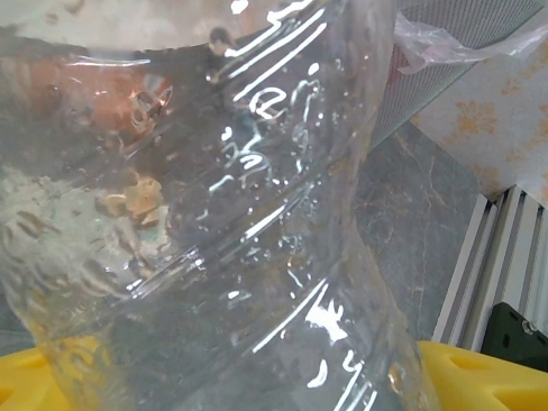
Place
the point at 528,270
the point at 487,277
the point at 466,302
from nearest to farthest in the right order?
the point at 466,302 → the point at 487,277 → the point at 528,270

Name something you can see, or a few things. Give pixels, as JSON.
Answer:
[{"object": "crushable clear bottle", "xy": [192, 207]}]

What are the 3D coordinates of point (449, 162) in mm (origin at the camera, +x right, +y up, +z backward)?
(223, 55, -577)

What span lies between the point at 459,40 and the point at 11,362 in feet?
0.985

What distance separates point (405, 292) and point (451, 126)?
0.296m

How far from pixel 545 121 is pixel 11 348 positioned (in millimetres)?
602

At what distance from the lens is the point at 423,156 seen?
0.555m

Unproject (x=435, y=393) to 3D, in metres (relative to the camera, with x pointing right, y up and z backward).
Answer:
(0.029, -0.033, -0.081)

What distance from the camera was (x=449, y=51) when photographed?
293mm

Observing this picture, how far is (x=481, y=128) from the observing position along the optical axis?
59.8 cm

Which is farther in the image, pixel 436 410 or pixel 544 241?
pixel 544 241

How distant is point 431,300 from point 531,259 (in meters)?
0.191

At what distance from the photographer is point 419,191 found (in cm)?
51.1

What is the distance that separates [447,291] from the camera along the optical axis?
44.7 cm

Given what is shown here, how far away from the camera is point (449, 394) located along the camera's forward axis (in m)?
0.075

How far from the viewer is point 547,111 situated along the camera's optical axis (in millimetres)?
548

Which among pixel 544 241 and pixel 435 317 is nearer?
pixel 435 317

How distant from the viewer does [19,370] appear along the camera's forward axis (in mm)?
72
